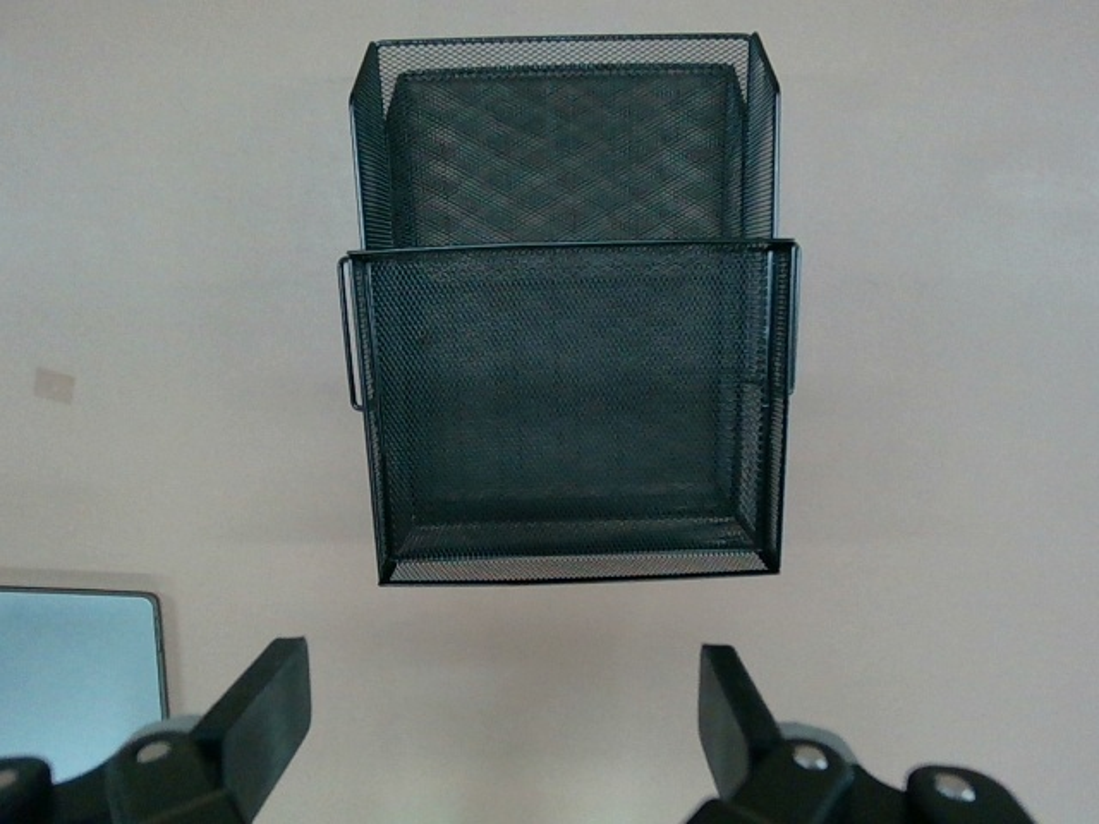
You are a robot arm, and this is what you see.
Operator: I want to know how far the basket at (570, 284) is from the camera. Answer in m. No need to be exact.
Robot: 0.51
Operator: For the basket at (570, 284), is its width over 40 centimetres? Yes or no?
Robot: no
